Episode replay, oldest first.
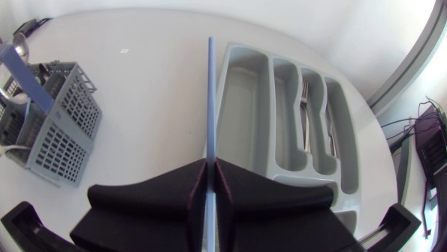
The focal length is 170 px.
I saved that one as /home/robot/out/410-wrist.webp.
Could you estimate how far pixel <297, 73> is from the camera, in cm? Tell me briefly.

The camera sees pixel <297, 73> at a depth of 30.5 centimetres.

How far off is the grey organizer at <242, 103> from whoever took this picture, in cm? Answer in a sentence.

The range from the camera to the grey organizer at <242, 103> is 30.9 centimetres.

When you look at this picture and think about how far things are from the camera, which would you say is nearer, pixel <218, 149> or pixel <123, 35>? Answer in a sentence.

Between pixel <218, 149> and pixel <123, 35>, the one more in the foreground is pixel <218, 149>.

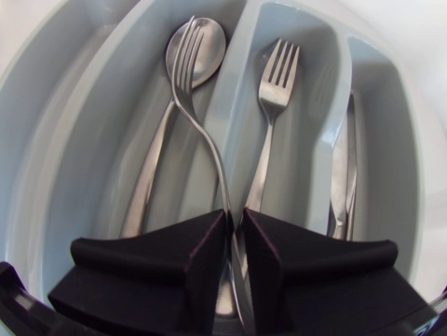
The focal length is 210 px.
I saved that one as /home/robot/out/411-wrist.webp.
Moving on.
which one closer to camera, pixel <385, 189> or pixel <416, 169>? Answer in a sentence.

Of pixel <385, 189> and pixel <416, 169>, the camera is closer to pixel <416, 169>.

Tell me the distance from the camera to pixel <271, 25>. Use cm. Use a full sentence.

The distance between the camera and pixel <271, 25> comes out to 13.0 centimetres.

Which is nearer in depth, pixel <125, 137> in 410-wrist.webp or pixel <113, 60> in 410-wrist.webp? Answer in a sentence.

Out of pixel <125, 137> in 410-wrist.webp and pixel <113, 60> in 410-wrist.webp, closest to the camera is pixel <125, 137> in 410-wrist.webp.

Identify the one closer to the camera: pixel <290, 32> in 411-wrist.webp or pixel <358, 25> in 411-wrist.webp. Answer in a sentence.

Comparing pixel <290, 32> in 411-wrist.webp and pixel <358, 25> in 411-wrist.webp, the smaller distance from the camera belongs to pixel <290, 32> in 411-wrist.webp.

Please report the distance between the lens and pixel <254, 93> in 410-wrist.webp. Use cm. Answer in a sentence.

Pixel <254, 93> in 410-wrist.webp has a depth from the camera of 32.6 centimetres.

